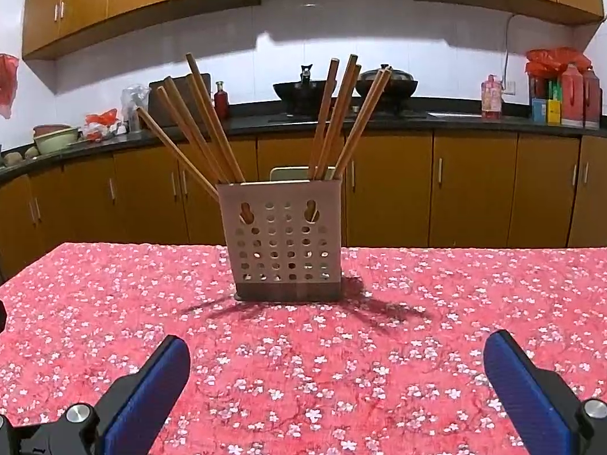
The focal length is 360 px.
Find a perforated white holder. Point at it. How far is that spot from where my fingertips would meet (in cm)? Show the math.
Where the fingertips would meet: pixel (340, 332), depth: about 12.9 cm
Perforated white holder: pixel (282, 230), depth: about 37.1 cm
Forward = object depth - fingertip depth = 37.1 - 12.9 = 24.2 cm
Right of the fingertips: about -5.9 cm
Down from the fingertips: about -4.0 cm
Total distance = sqrt(forward^2 + right^2 + down^2) = sqrt(24.2^2 + (-5.9)^2 + (-4.0)^2) = 25.2 cm
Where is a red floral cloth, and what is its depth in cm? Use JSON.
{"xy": [336, 453], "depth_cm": 21.1}
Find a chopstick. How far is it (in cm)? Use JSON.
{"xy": [320, 134], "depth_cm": 31.6}
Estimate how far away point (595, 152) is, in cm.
141.4
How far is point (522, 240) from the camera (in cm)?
159.4
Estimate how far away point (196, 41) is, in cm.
176.3
